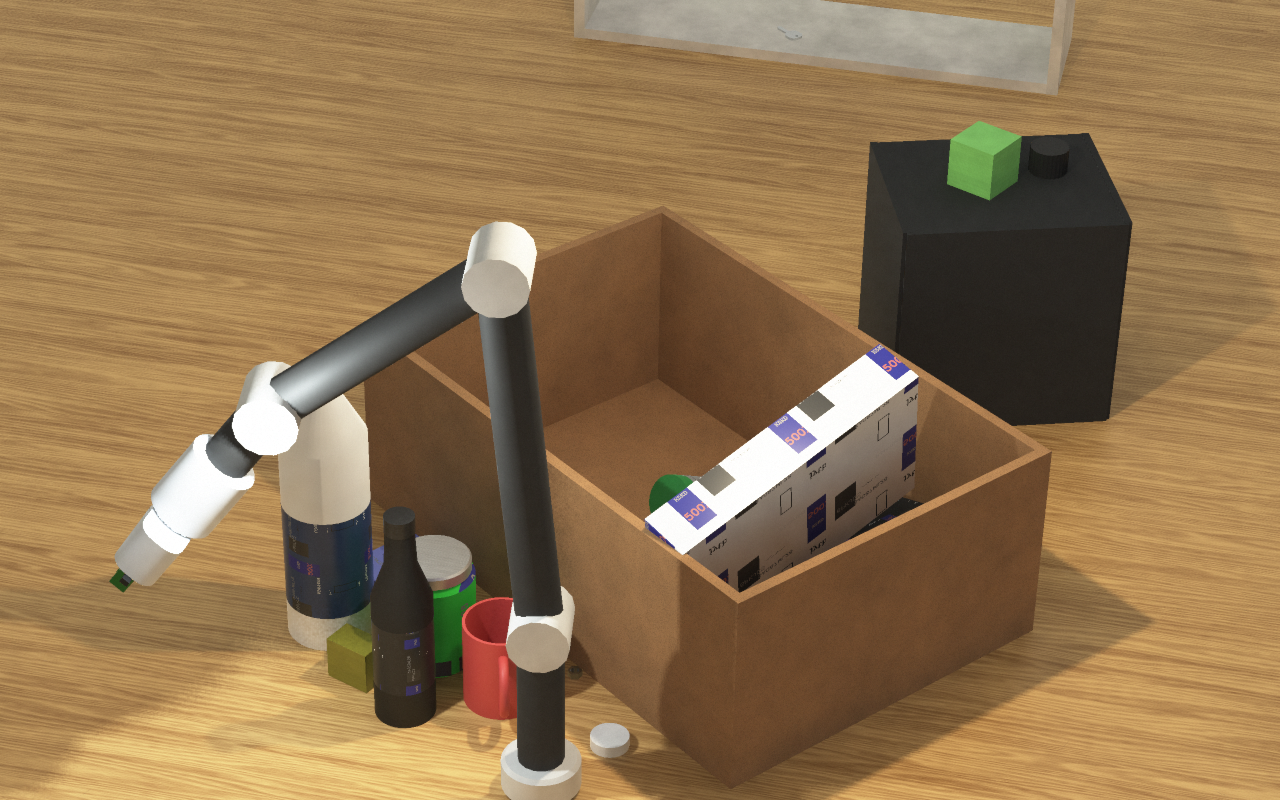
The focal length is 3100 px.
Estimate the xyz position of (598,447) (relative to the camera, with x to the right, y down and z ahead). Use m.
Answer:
(-0.045, 0.052, 3.390)

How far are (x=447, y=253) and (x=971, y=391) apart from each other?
70.0cm

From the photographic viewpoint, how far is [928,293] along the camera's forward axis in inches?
131.22

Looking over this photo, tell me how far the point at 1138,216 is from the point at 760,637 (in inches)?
47.12

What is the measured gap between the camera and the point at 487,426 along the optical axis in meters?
3.05

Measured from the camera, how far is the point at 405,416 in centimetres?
318.2

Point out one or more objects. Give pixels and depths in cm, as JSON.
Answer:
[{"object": "box", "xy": [802, 477], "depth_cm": 293.3}, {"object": "block", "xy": [351, 657], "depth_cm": 302.1}]

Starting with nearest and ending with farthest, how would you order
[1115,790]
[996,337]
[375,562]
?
[1115,790] → [375,562] → [996,337]

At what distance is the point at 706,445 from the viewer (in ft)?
11.14

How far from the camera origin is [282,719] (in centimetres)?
299.9

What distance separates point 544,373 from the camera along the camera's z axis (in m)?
3.38

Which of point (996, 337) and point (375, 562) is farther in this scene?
point (996, 337)

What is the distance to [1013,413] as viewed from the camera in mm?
3434

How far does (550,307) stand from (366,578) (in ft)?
1.40

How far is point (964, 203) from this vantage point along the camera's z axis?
131.76 inches

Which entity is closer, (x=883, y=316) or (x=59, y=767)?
(x=59, y=767)

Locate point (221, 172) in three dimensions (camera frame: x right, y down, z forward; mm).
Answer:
(-526, -286, 3891)

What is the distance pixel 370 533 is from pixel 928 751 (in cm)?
58.6
